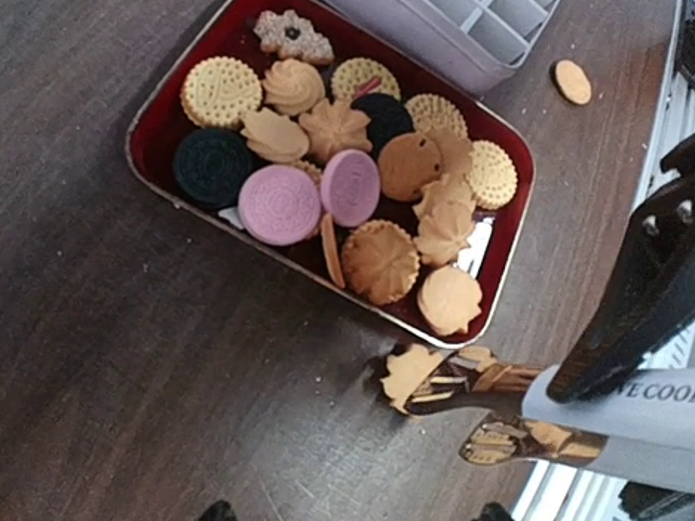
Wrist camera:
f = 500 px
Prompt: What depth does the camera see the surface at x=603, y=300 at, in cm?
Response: 13.3 centimetres.

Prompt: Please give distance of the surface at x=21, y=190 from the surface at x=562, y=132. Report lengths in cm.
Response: 39.5 centimetres.

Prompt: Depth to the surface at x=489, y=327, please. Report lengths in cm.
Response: 32.0 centimetres.

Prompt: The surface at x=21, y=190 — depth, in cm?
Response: 24.0 centimetres.

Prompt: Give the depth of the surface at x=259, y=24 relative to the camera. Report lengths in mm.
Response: 296 millimetres.

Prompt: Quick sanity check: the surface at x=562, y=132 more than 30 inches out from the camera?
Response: No.

